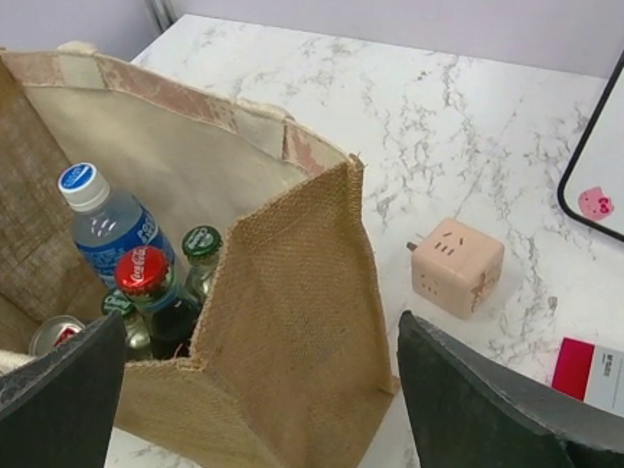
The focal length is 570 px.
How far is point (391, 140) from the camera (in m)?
0.651
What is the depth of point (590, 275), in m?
0.487
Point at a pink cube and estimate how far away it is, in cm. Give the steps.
Location: (457, 264)
Opposite edges: (419, 244), (493, 288)
Size in the image = √((493 - 419)² + (288 - 244)²) = 86 px
True size ≈ 7.5 cm
Distance from the camera = focal length × true size / size in the image = 570 × 7.5 / 86 = 49.7 cm
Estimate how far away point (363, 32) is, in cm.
78.2
